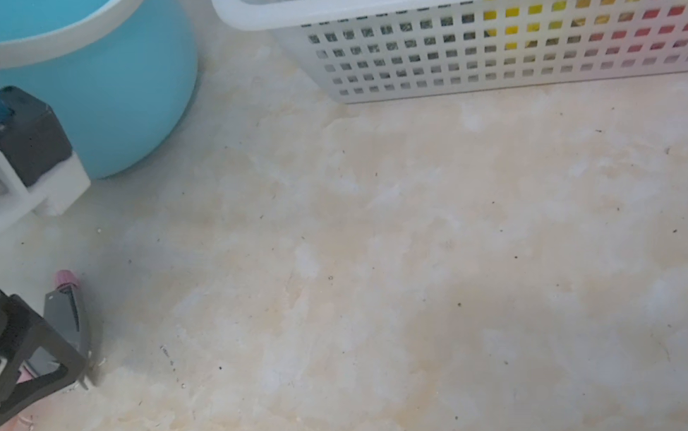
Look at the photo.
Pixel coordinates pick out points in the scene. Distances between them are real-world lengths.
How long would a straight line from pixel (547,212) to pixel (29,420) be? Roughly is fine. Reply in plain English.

Pixel (547,212) and pixel (29,420) sit about 36 centimeters from each other.

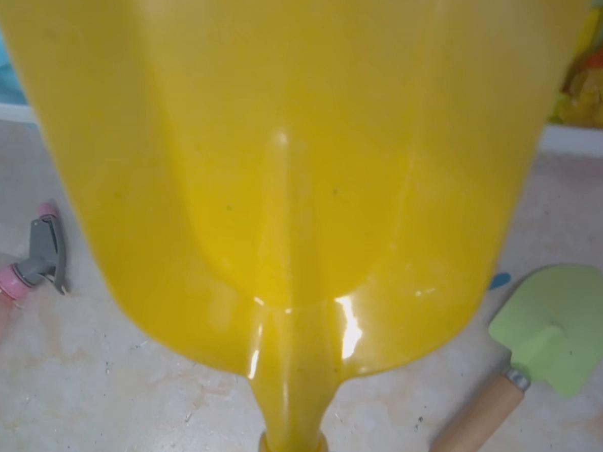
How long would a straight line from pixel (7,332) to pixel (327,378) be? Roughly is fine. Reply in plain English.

Pixel (7,332) and pixel (327,378) sit about 39 centimeters from each other.

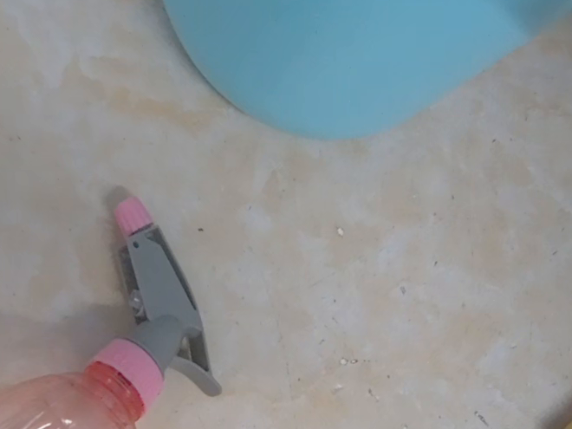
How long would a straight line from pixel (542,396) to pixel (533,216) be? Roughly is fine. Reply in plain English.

Pixel (542,396) and pixel (533,216) sit about 10 centimeters from each other.

